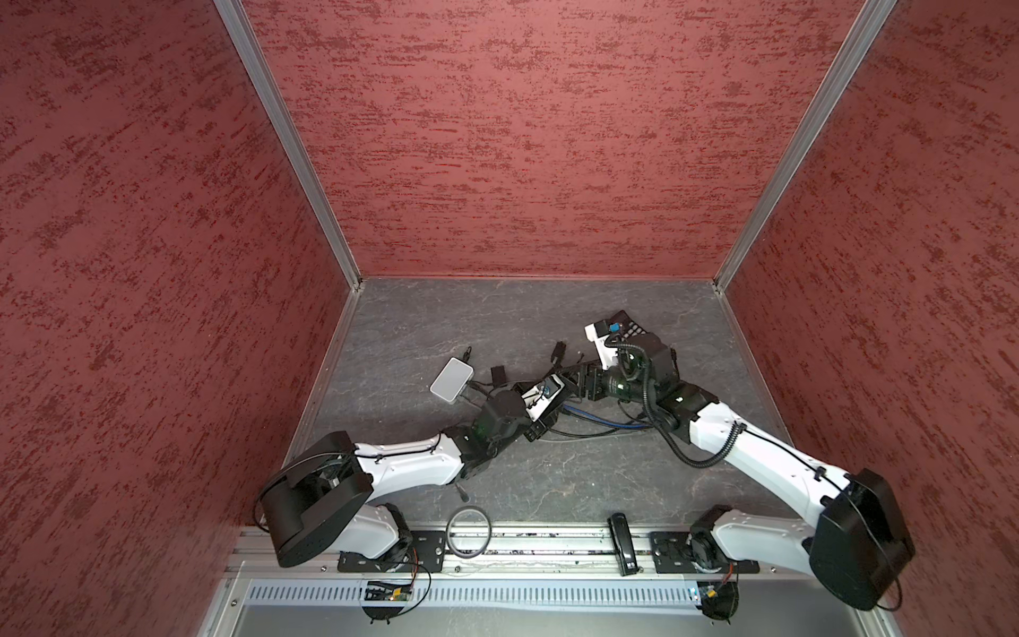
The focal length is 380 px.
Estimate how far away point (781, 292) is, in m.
1.01
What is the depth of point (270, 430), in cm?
85.8
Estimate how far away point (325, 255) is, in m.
1.11
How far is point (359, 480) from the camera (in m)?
0.44
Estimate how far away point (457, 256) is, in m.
1.20
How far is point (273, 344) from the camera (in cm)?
87.2
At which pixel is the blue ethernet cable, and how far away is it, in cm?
(579, 412), 94.7 cm
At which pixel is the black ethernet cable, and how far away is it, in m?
(474, 383), 0.980 m
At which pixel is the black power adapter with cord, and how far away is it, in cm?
(498, 373), 100.7 cm
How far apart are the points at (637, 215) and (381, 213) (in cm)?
72.4
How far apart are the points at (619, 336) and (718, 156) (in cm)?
59.7
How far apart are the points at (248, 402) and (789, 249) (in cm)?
130.6
